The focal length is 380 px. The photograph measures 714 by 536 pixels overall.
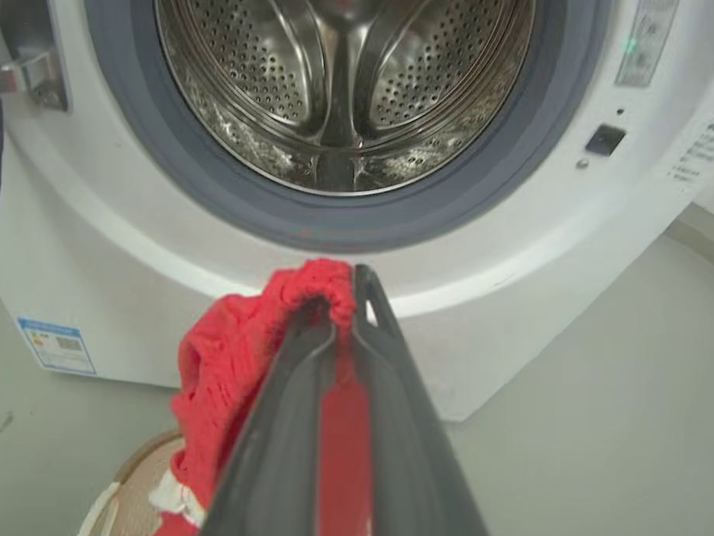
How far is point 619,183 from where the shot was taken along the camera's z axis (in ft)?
1.027

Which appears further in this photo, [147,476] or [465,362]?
[465,362]

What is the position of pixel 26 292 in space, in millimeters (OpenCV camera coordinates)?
(-346, 26, 391)

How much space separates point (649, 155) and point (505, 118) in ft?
0.371

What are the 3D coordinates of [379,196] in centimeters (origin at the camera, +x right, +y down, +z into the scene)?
(2.4, -7.7, 41.4)

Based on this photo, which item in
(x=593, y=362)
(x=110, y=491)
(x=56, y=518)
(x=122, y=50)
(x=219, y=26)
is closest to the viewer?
(x=122, y=50)

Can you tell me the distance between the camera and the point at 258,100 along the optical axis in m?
0.654

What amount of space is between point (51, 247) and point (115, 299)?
3.13 inches

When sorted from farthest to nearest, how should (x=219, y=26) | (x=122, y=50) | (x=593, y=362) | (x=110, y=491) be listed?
(x=593, y=362) → (x=219, y=26) → (x=110, y=491) → (x=122, y=50)

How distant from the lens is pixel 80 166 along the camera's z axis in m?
0.311

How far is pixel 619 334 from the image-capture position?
0.887m

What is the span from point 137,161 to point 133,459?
27.0 cm

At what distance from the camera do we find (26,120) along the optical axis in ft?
0.902

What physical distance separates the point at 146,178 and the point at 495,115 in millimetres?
311

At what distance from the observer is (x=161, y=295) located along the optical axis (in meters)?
0.393

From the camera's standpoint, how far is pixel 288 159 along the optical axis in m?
0.677

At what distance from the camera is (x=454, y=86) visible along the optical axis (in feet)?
2.114

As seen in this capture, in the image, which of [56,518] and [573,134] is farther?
[56,518]

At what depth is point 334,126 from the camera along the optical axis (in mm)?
690

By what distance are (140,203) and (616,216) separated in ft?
1.358

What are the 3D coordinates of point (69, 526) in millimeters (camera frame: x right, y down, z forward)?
(-325, 293, 425)

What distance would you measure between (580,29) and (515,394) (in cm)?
61.6

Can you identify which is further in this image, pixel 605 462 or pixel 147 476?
pixel 605 462
